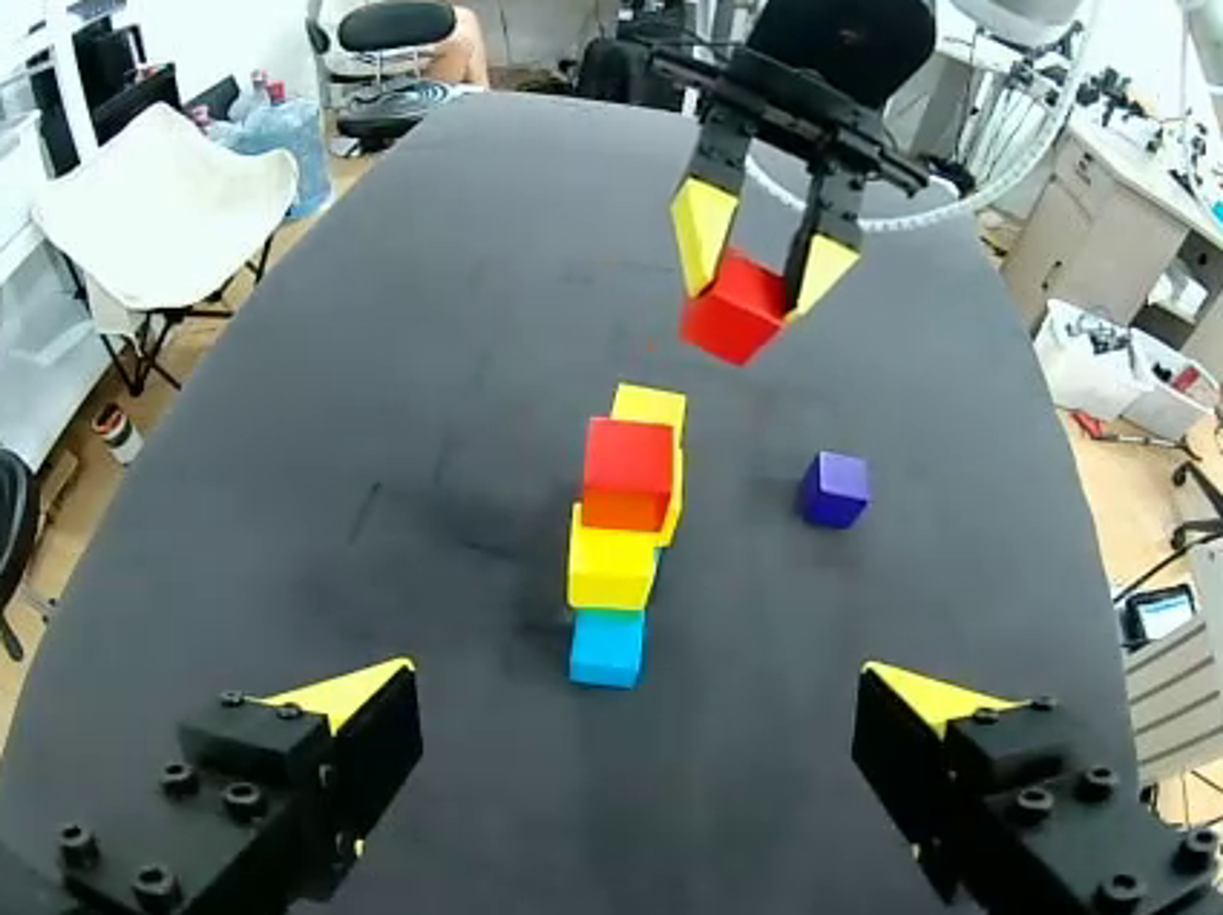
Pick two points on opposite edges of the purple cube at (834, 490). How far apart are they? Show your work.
Actual size: about 4.2 cm
Endpoints: (834, 453), (834, 525)
Size in pixels = 525 - 453 = 72 px
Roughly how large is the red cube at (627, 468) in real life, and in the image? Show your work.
Actual size: about 3.7 cm
Endpoints: (624, 527), (631, 424)
Size in pixels = sqrt((631 - 624)^2 + (527 - 424)^2) = 103 px
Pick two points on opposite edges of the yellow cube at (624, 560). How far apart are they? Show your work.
Actual size: about 3.0 cm
Endpoints: (571, 556), (654, 563)
Size in pixels = sqrt((654 - 571)^2 + (563 - 556)^2) = 83 px
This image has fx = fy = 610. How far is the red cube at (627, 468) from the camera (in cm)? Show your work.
Distance = focal length * actual size / size in pixels = 610 * 3.7 / 103 = 21.9 cm
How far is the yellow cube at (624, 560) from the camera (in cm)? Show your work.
Distance = focal length * actual size / size in pixels = 610 * 3.0 / 83 = 22.0 cm
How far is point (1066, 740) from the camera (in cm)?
6.0
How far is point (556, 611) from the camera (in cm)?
29.4
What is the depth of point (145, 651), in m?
0.237
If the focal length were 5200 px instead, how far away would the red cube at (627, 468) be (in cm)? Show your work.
Distance = focal length * actual size / size in pixels = 5200 * 3.7 / 103 = 186.8 cm
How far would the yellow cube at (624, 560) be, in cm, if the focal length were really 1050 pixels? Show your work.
Distance = focal length * actual size / size in pixels = 1050 * 3.0 / 83 = 38.0 cm
